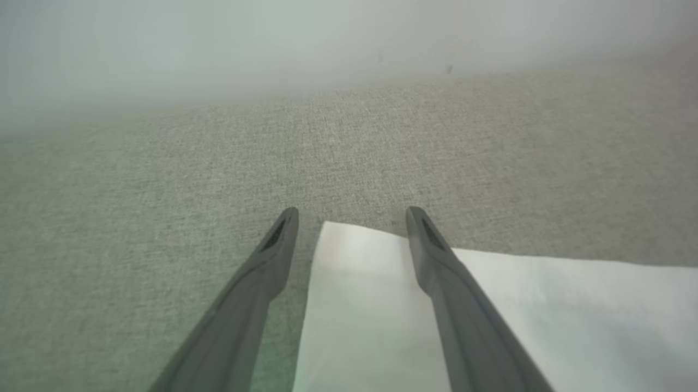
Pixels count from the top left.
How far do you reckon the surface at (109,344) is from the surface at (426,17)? I'd say 35.0 cm.
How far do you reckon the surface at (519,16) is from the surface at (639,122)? I'd say 20.5 cm.
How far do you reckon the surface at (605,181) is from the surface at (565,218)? I'd say 4.0 cm.
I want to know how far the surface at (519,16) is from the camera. I'd estimate 28.3 cm.
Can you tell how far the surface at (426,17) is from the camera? The surface at (426,17) sits about 27.2 cm away.
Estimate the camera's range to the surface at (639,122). 15.7 cm or so.
